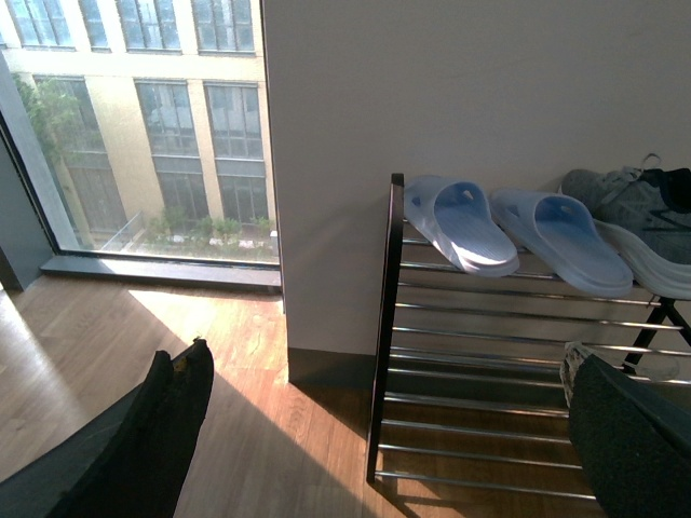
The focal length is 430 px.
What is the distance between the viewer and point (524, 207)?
53.0 cm

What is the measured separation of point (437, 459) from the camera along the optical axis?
0.82m

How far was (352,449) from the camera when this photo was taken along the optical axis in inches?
33.18

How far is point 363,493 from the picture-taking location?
0.78 m

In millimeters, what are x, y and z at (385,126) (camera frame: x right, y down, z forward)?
(57, -193, 601)

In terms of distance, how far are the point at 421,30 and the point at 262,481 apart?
0.78 m

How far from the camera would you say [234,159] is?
115.5cm

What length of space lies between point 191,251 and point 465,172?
981 millimetres

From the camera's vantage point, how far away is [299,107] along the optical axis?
598mm

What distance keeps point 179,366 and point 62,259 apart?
156.5 cm

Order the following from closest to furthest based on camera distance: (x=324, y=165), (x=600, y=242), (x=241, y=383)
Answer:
1. (x=600, y=242)
2. (x=324, y=165)
3. (x=241, y=383)

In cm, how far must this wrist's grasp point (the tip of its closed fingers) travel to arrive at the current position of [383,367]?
50.7

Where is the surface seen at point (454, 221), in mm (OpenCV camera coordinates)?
(136, -54, 535)

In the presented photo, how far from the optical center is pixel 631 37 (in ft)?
1.69

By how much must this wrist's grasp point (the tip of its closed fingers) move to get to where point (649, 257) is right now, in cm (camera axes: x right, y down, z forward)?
(33.1, -3.0, 37.5)

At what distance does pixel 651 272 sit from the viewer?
476 mm

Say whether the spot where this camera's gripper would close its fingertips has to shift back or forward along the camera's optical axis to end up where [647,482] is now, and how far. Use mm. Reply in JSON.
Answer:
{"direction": "back", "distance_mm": 28}

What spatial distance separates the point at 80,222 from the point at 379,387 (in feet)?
3.83

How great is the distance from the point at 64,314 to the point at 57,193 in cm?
36.9

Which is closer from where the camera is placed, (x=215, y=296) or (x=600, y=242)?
(x=600, y=242)

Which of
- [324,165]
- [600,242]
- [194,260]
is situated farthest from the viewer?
[194,260]

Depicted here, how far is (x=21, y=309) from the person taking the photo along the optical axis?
1233mm

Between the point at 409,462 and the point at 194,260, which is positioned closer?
the point at 409,462

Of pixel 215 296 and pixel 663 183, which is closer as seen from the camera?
pixel 663 183

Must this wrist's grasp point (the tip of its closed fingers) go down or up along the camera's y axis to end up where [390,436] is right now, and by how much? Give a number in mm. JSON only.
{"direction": "down", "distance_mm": 313}

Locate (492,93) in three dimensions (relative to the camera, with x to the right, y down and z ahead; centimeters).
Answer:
(19.5, -22.7, 56.5)

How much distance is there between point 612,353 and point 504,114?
489 mm
